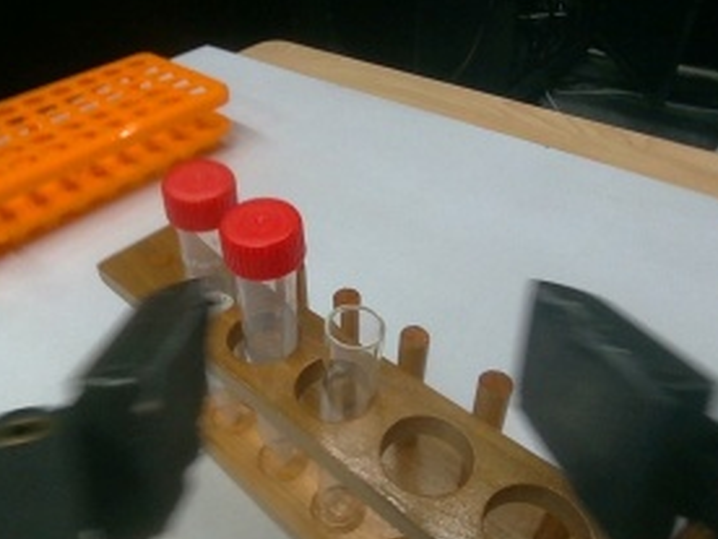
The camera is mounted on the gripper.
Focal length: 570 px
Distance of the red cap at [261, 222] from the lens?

5.4 in

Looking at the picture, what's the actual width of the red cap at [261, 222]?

0.8 in

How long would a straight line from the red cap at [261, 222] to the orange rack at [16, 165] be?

11.2 in

